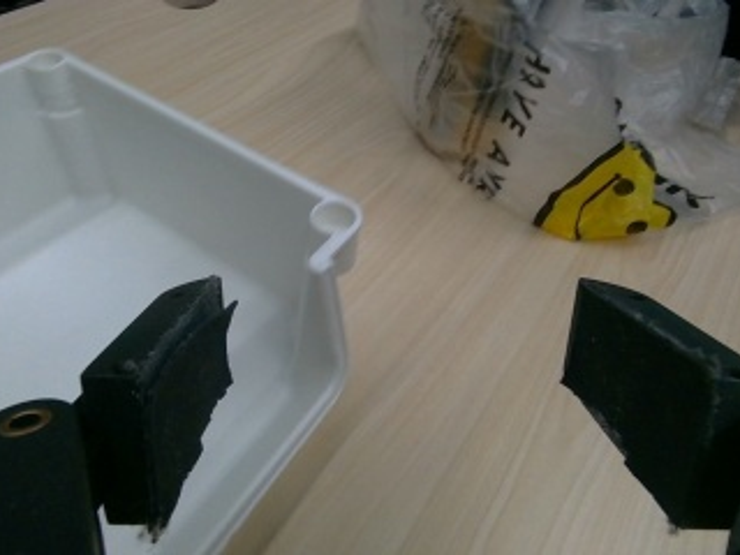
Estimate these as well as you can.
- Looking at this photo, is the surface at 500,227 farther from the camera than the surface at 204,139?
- Yes
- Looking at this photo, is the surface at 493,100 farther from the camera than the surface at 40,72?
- Yes
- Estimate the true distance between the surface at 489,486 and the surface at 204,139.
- About 18.6cm, straight-line.
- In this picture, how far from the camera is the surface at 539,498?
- 20.4cm.
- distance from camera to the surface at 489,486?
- The surface at 489,486 sits about 20.4cm away.
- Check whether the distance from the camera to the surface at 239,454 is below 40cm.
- Yes
